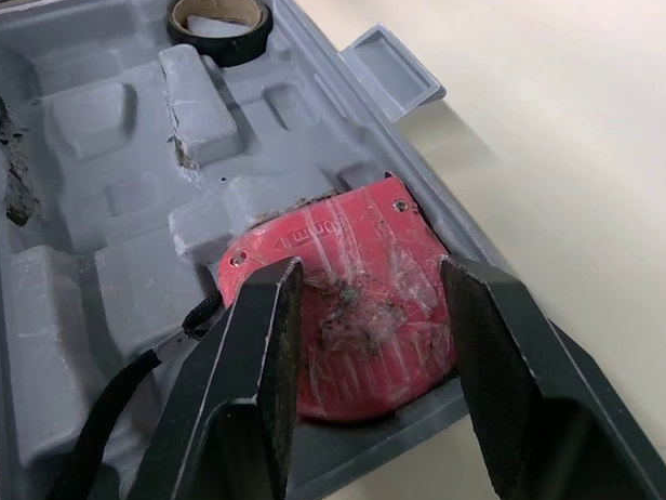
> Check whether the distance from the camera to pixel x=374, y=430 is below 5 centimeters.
no
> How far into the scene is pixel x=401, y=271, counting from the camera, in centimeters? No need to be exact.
Close to 11 centimeters.
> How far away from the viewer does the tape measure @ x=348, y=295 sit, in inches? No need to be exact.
4 inches, roughly.
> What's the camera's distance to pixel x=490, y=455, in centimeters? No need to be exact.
The depth is 8 centimeters.
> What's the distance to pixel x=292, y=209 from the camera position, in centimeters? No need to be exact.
That's 12 centimeters.
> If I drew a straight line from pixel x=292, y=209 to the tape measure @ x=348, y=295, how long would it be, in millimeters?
I'd say 32 millimeters.
